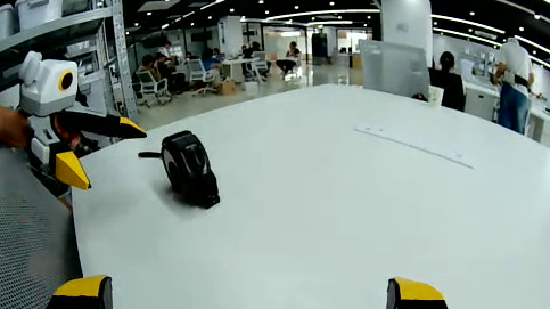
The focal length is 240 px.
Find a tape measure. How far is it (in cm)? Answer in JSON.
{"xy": [189, 168], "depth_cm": 29.7}
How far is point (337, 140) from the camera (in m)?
0.468
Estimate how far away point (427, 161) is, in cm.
36.0
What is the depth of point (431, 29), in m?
3.560
